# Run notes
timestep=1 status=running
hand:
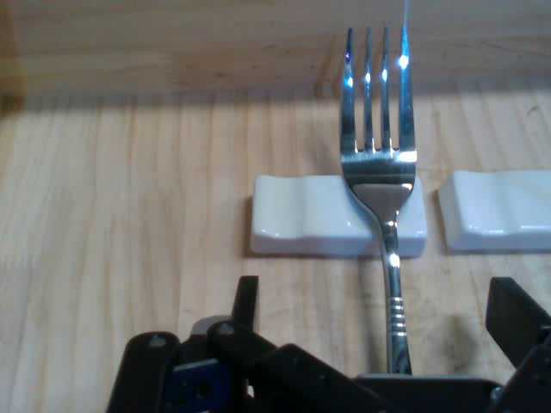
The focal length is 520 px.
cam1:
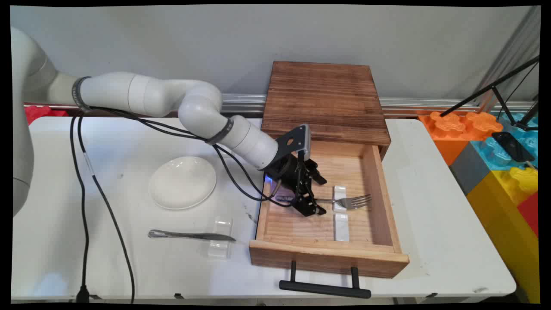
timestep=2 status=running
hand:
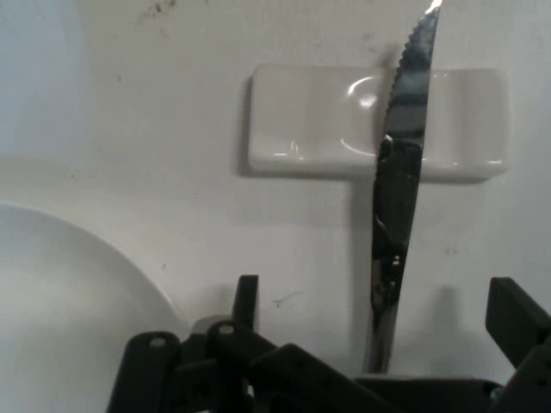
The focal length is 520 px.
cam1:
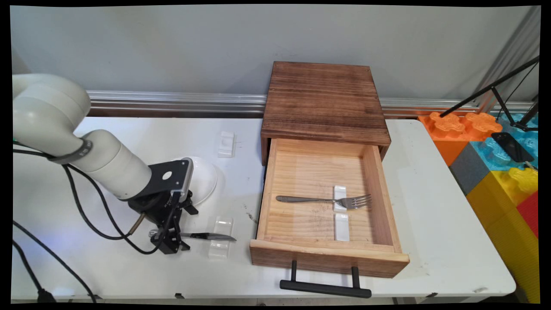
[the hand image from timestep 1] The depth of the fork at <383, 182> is 218 millimeters.
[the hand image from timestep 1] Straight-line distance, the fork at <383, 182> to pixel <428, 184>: 37 millimeters.
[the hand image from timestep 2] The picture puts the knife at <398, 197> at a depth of 207 millimeters.
